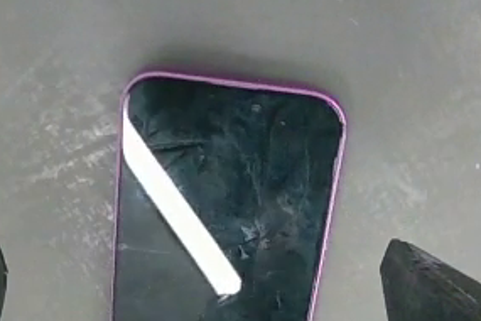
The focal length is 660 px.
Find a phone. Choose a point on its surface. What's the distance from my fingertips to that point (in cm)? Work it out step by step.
Where the fingertips would meet: pixel (190, 262), depth: about 14.9 cm
Phone: pixel (228, 163), depth: about 21.1 cm
Forward = object depth - fingertip depth = 21.1 - 14.9 = 6.2 cm
Right of the fingertips: about 1.3 cm
Down from the fingertips: about -2.4 cm
Distance = sqrt(forward^2 + right^2 + down^2) = sqrt(6.2^2 + 1.3^2 + (-2.4)^2) = 6.8 cm
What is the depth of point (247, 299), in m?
0.228
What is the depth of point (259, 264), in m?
0.223
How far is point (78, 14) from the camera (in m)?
0.211
